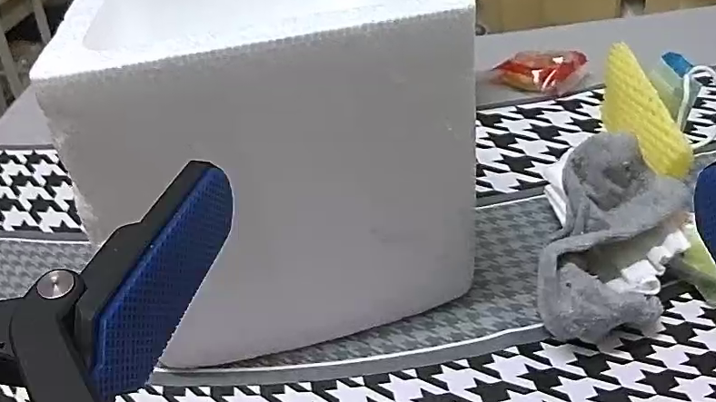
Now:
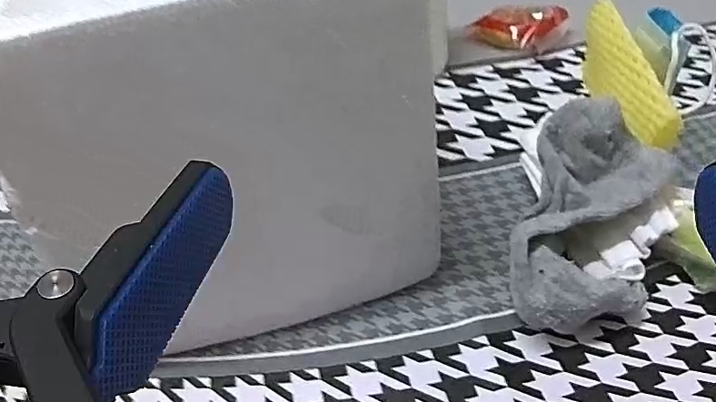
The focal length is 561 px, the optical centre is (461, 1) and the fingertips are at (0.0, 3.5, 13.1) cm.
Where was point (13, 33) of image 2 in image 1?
[103, 64]
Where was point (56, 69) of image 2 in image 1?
[144, 99]
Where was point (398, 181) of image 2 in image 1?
[442, 203]
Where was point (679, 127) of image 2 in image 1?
[690, 161]
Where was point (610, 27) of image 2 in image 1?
[626, 70]
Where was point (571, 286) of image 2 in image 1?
[594, 298]
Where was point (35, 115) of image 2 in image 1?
[120, 141]
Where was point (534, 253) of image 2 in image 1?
[562, 269]
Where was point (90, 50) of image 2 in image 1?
[176, 83]
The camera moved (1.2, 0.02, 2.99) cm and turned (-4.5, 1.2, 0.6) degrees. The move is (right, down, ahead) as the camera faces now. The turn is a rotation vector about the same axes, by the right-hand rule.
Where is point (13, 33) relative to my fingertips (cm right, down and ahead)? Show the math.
In image 1: (103, 64)
Lens distortion: too large to triangulate
Depth by eye ≈ 12.8 cm
Right of the camera ≈ -13.4 cm
Down from the camera ≈ 0.9 cm
Offset = (right, down, depth) - fingertips = (-13.4, 0.9, 12.8) - (0.0, 3.5, 13.1) = (-13.4, -2.6, -0.3) cm
Is that point where the fingertips would close? no
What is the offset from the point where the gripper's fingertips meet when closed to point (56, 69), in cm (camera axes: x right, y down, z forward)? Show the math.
In image 1: (144, 99)
Lens distortion: too large to triangulate
Depth by eye ≈ 13.6 cm
Right of the camera ≈ -12.2 cm
Down from the camera ≈ 2.0 cm
Offset = (right, down, depth) - fingertips = (-12.2, 2.0, 13.6) - (0.0, 3.5, 13.1) = (-12.2, -1.5, 0.5) cm
Is that point where the fingertips would close? no
